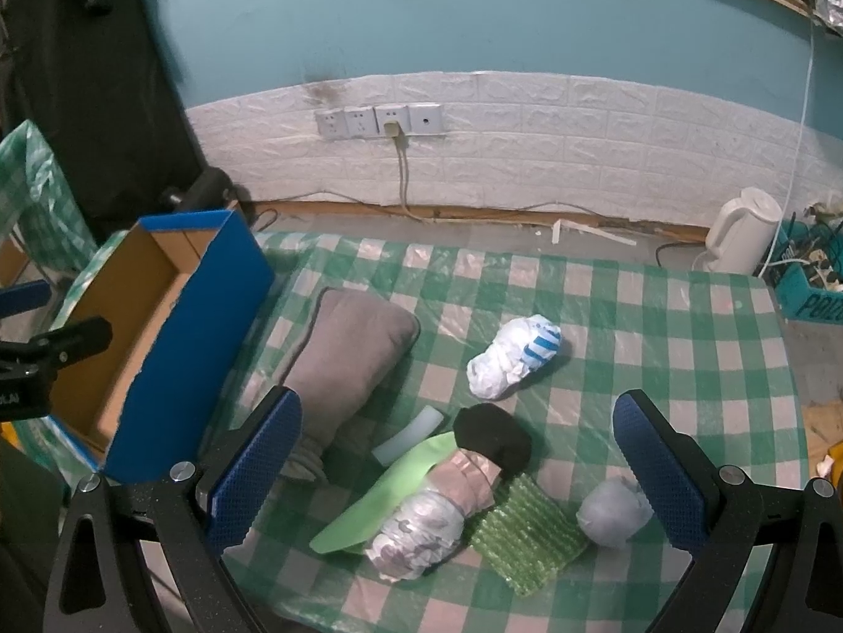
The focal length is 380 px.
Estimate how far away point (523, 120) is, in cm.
80.4
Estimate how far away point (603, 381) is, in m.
0.34
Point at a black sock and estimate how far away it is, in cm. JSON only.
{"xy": [494, 436], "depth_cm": 26.7}
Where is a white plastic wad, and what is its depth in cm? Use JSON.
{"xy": [513, 356], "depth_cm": 32.2}
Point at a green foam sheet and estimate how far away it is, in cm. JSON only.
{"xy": [386, 489], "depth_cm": 26.9}
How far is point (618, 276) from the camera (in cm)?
39.4
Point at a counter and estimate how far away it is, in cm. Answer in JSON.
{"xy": [689, 331], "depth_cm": 35.5}
